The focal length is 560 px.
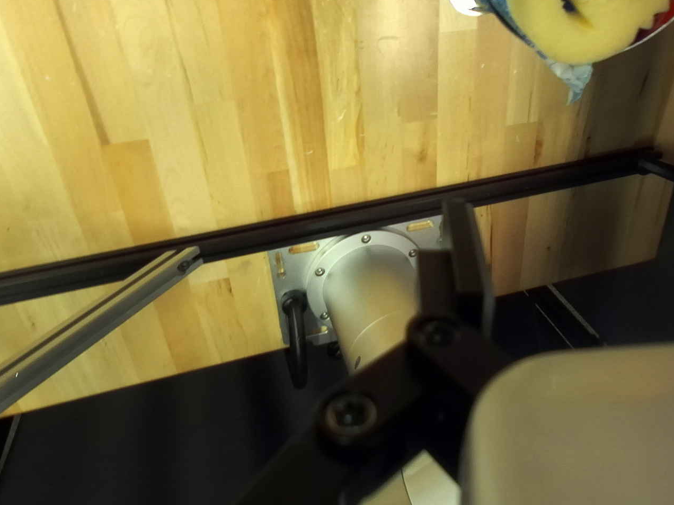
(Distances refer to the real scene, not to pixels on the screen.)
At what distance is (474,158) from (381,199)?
0.101m

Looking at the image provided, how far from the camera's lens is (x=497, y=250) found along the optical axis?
0.609 m

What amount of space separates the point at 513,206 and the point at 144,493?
570mm

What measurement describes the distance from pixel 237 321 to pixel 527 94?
360 mm

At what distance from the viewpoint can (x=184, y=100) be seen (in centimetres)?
45.3

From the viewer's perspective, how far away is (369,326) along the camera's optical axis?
17.40 inches

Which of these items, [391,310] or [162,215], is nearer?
[391,310]

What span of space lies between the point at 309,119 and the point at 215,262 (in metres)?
0.160

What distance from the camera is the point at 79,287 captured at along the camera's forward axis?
499 mm

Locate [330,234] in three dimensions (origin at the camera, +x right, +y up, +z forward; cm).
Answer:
(-0.5, 1.7, 53.9)

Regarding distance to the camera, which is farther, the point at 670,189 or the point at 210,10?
the point at 670,189

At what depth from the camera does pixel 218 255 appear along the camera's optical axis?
517 millimetres

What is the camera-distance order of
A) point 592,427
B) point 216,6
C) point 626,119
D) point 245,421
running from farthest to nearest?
point 245,421 > point 626,119 > point 216,6 > point 592,427

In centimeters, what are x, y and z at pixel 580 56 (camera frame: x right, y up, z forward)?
(12.4, 10.0, 27.3)

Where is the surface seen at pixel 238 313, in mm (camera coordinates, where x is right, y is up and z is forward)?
(-96, -60, 573)

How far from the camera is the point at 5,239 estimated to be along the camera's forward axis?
482mm

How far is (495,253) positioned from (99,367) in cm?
41.9

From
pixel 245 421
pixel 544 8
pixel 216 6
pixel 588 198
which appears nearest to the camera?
pixel 544 8

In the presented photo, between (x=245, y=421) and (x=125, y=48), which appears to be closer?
(x=125, y=48)

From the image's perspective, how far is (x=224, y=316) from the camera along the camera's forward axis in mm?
571

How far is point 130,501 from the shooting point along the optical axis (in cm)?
72.8

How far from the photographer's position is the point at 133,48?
42.5 centimetres

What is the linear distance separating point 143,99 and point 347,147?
0.170 m
